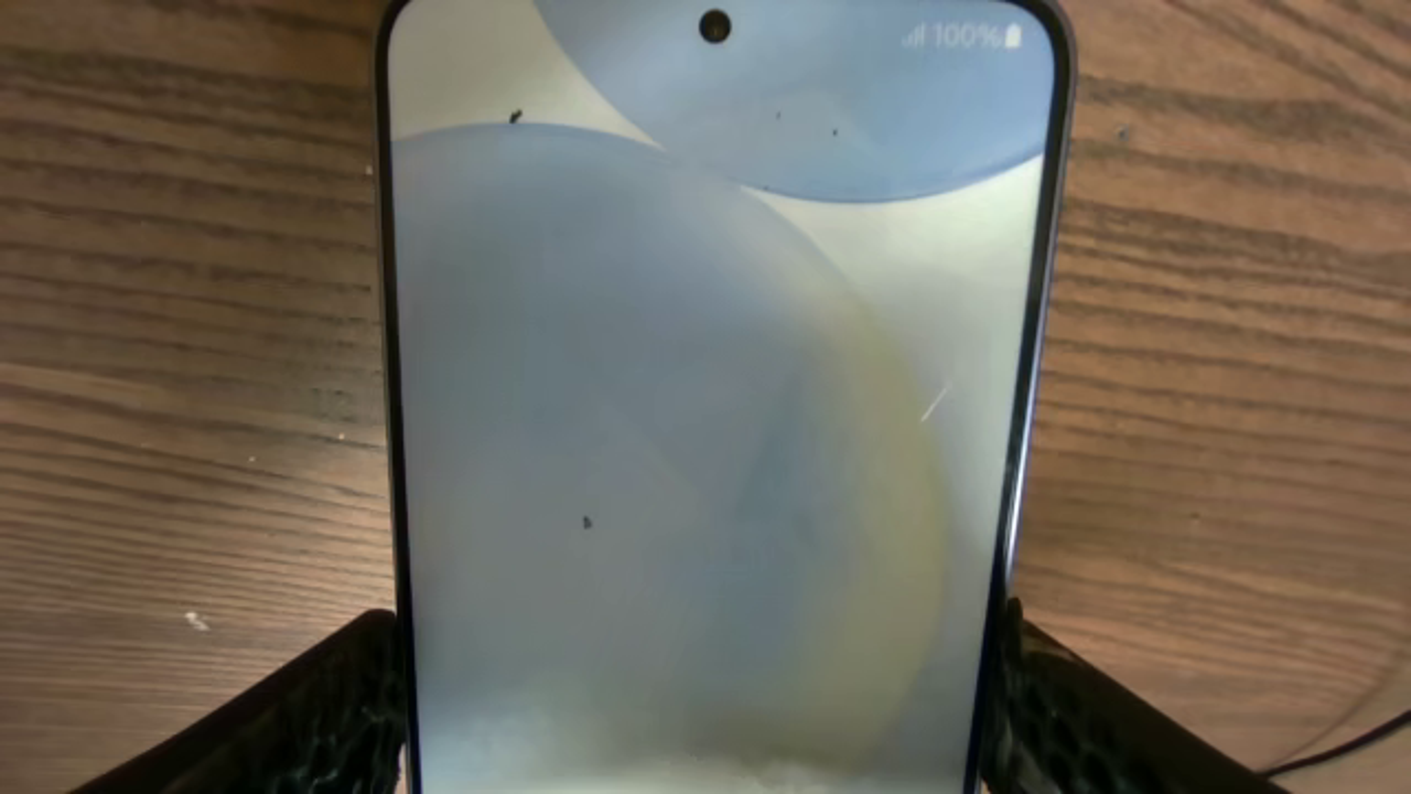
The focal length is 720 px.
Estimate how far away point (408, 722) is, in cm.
9.2
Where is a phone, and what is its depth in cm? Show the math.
Position in the image: (717, 199)
Edges: (389, 397), (1032, 397)
Size in pixels = 1032 − 389 = 643 px
Physical size ≈ 7.2 cm
Distance from the camera = focal length × physical size ÷ size in pixels = 720 × 7.2 ÷ 643 = 8.1 cm
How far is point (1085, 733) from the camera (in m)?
0.07
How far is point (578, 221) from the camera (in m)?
0.07
